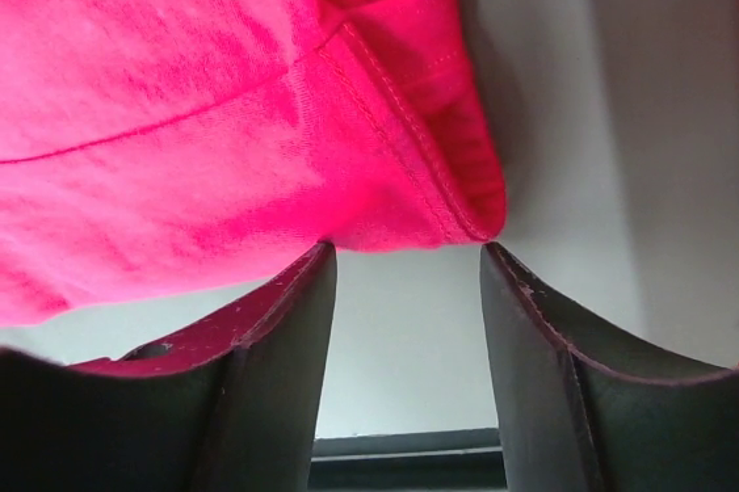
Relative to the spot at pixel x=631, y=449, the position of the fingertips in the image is higher.
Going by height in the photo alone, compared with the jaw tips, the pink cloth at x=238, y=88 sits higher.
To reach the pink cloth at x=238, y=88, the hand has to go left.
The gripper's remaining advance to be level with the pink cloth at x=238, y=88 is 0.9 inches.
